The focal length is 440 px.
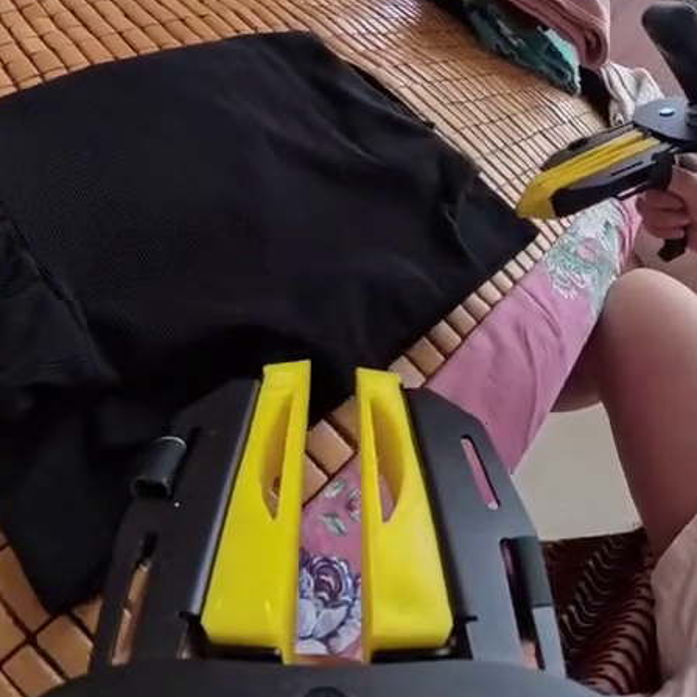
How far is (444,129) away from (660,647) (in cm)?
56.3

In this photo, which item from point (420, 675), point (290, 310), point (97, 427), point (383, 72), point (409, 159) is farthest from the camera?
point (383, 72)

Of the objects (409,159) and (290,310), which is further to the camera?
(409,159)

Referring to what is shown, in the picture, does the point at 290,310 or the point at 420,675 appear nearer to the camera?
the point at 420,675

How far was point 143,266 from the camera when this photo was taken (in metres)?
0.231

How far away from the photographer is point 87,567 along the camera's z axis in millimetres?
169

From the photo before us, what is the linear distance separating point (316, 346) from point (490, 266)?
192 millimetres

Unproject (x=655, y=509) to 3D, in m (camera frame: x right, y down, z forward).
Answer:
(0.307, 0.157, 0.356)

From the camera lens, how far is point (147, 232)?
0.240 metres

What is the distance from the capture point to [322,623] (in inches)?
8.08

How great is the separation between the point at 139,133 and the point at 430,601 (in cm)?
31.8

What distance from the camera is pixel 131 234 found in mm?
234

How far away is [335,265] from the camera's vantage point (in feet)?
0.955

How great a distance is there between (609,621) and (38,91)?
65.9 centimetres

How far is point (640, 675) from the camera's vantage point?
267 millimetres

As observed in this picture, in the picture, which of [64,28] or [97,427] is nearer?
[97,427]

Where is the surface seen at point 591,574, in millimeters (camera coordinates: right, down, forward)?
(264, 240, 391)

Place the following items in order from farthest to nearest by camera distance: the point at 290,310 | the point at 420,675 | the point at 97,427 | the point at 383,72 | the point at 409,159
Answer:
the point at 383,72 → the point at 409,159 → the point at 290,310 → the point at 97,427 → the point at 420,675

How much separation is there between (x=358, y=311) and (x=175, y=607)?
23.7 centimetres

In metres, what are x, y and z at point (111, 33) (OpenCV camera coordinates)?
(-0.240, -0.325, 0.342)

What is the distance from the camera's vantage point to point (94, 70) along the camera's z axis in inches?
10.65

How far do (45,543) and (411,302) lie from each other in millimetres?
264

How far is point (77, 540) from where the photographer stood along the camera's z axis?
0.172 metres
